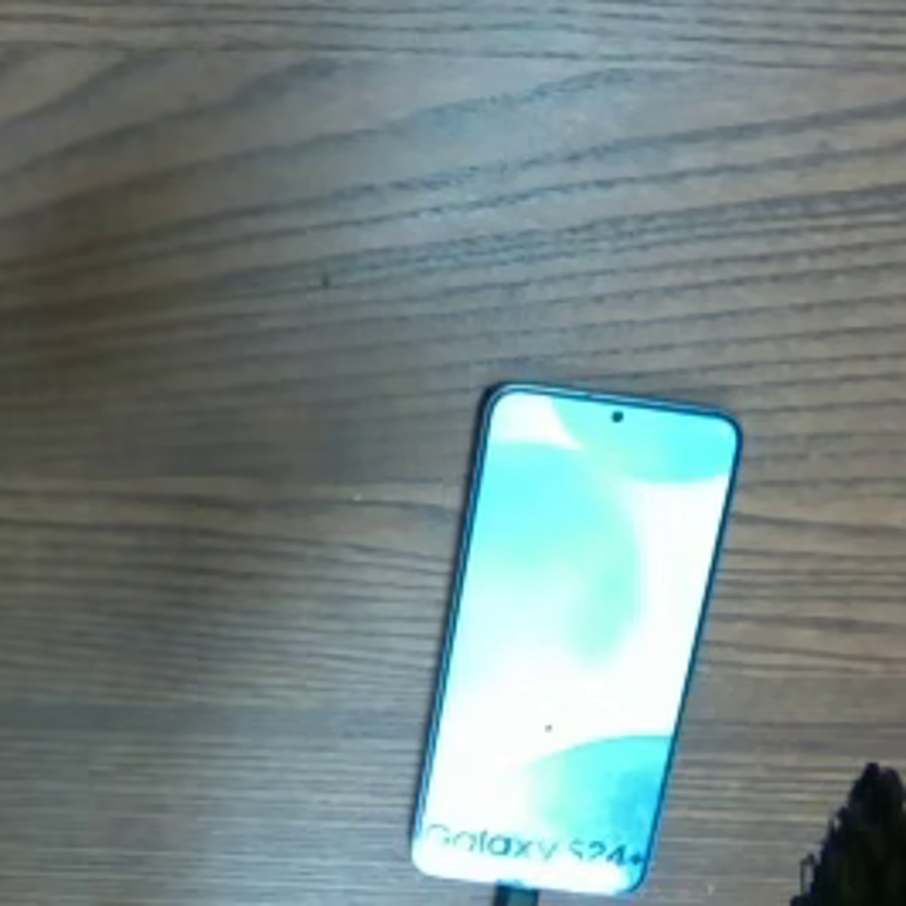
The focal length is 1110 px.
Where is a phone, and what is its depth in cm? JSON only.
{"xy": [604, 468], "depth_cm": 31.9}
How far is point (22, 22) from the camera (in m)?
0.299
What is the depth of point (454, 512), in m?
0.331
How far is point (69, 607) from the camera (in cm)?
33.7
